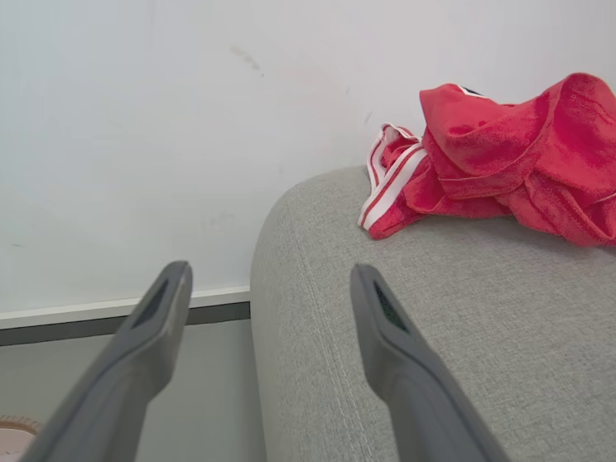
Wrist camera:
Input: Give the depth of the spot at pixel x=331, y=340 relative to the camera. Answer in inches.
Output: The depth is 10.2 inches.
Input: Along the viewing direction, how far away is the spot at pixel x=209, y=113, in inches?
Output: 20.2 inches.
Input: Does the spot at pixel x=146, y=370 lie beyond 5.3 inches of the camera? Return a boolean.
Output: False
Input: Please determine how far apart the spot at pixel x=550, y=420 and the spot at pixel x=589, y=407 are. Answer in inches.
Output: About 0.8 inches, straight-line.
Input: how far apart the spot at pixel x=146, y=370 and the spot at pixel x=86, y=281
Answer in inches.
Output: Looks like 24.4 inches.
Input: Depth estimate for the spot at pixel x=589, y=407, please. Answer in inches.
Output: Estimated at 7.5 inches.
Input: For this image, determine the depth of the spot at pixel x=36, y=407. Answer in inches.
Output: The camera is 21.1 inches from the spot at pixel x=36, y=407.
